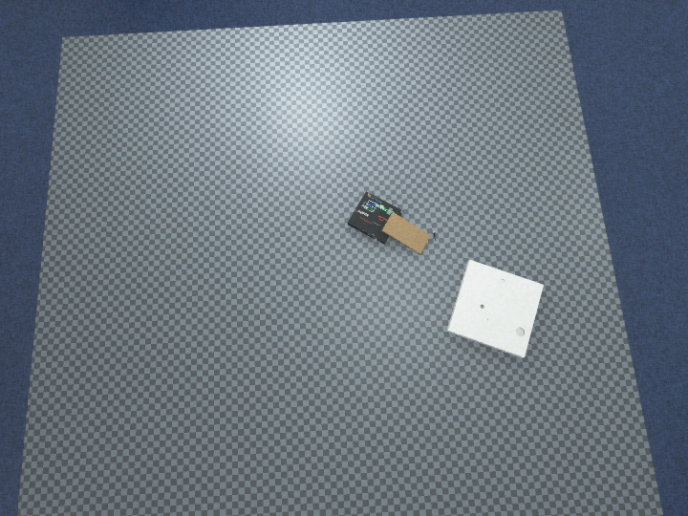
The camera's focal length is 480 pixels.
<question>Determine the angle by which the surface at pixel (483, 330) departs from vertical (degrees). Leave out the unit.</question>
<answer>90</answer>
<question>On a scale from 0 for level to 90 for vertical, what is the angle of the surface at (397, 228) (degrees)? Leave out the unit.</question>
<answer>12</answer>
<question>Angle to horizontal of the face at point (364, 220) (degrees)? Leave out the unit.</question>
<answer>0</answer>
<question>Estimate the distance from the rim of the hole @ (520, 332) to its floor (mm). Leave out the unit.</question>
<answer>8</answer>
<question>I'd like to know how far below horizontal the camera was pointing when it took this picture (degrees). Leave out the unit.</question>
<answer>76</answer>
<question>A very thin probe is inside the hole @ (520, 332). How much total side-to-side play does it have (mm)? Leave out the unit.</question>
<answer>18</answer>
